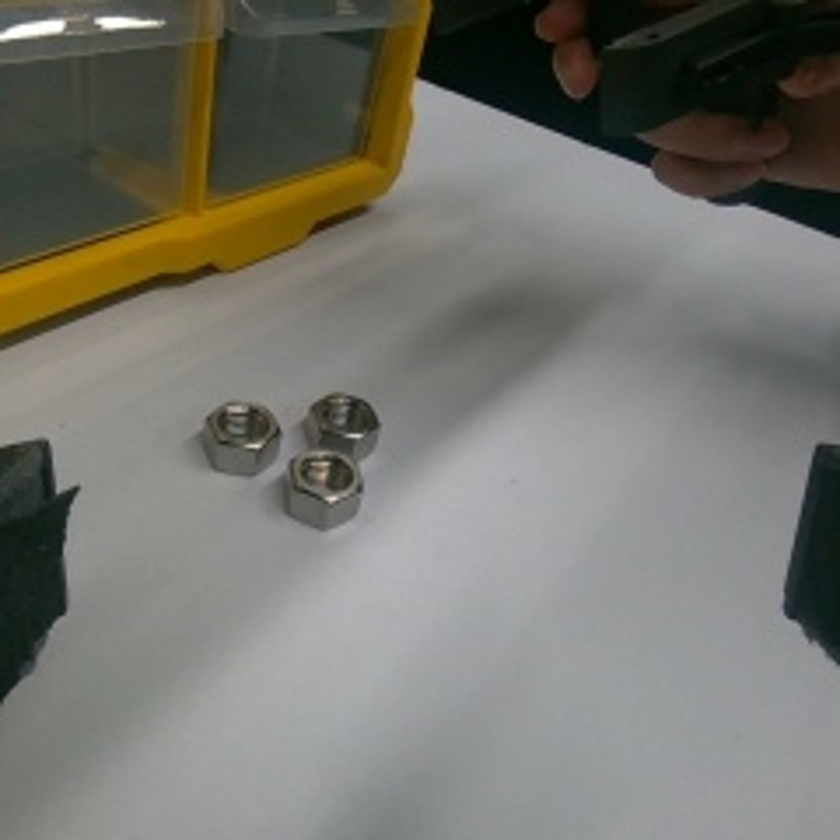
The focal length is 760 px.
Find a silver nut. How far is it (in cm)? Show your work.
Location: (344, 428)
Opposite edges: (310, 415), (378, 433)
Size in the image = √((378 - 310)² + (433 - 415)²) = 70 px
Real size ≈ 2.2 cm
Distance from the camera = focal length · real size / size in the image = 760 · 2.2 / 70 = 23.9 cm
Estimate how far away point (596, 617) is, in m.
0.216
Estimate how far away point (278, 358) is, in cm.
28.0
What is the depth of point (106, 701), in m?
0.168
